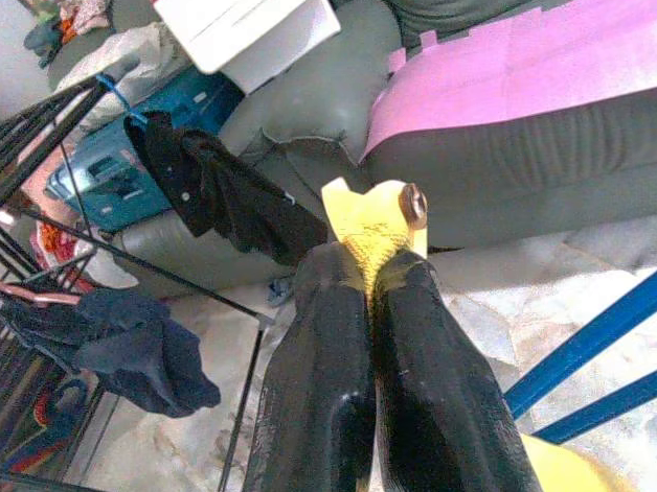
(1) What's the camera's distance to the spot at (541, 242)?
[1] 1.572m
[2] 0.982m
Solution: [2]
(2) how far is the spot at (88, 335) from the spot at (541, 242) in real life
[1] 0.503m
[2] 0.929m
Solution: [2]
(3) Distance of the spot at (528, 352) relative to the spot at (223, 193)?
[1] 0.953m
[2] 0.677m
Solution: [2]
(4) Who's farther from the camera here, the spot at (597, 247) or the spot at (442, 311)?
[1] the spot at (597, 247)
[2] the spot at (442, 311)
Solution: [1]
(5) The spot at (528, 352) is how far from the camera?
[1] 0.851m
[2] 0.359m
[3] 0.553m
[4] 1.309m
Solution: [1]
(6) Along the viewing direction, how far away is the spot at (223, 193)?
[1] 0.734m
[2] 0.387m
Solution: [1]
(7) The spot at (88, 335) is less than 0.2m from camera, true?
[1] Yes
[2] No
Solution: [2]
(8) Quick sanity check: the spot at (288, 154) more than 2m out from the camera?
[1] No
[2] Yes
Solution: [1]
